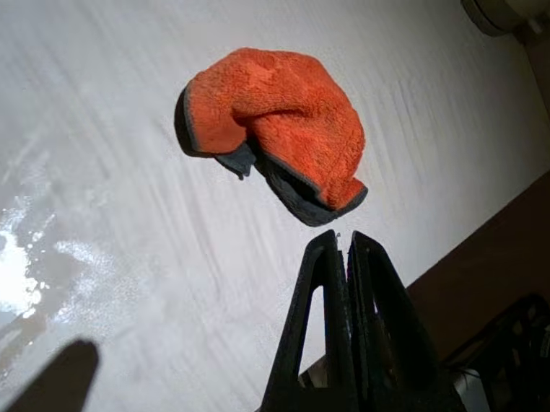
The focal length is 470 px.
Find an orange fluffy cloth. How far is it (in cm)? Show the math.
Position in the image: (265, 114)
Edge pixels: (198, 74), (356, 168)
Size in the image = sqrt((356 - 198)**2 + (168 - 74)**2) = 184 px
Real size ~ 14.5 cm
Distance = focal length * real size / size in the image = 470 * 14.5 / 184 = 37.0 cm
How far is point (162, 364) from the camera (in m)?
0.323
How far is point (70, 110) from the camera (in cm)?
31.1
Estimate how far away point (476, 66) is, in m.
0.653
